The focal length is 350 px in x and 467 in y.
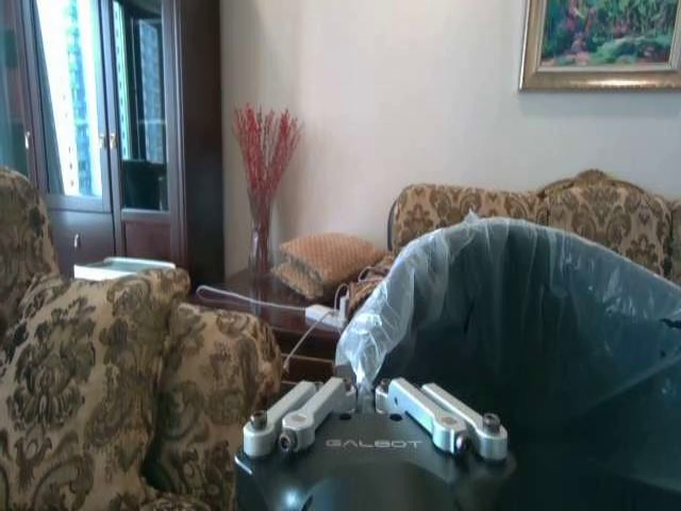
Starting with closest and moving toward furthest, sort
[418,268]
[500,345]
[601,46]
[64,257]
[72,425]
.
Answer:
[418,268], [500,345], [72,425], [601,46], [64,257]

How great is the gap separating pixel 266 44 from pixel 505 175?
5.108ft

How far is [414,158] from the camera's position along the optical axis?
2.047 meters

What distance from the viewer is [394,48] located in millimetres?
2013

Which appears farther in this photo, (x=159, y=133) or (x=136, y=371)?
(x=159, y=133)

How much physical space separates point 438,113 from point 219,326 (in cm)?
161.1

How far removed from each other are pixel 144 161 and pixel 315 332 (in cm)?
134.8

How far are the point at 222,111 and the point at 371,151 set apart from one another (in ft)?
3.263

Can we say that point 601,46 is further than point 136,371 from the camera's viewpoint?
Yes

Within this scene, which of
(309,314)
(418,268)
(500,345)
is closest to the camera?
(418,268)

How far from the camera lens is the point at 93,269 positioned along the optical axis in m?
1.635

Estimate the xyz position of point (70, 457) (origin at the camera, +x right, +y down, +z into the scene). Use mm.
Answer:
(-532, 292, 664)

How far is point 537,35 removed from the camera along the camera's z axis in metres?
1.847

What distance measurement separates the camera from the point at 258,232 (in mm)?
2048

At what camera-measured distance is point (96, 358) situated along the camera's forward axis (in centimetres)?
72.0

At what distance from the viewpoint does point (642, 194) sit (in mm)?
1648

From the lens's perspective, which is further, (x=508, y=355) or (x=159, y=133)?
(x=159, y=133)

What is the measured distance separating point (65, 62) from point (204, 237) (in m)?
1.092

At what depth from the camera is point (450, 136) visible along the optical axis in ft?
6.561

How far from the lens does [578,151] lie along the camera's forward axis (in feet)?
6.169

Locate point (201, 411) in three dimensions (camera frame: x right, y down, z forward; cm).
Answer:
(-32.1, 25.9, 76.8)

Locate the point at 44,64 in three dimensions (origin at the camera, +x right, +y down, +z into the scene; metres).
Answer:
(-1.779, -0.849, 2.036)

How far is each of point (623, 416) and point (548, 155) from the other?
1.991 metres
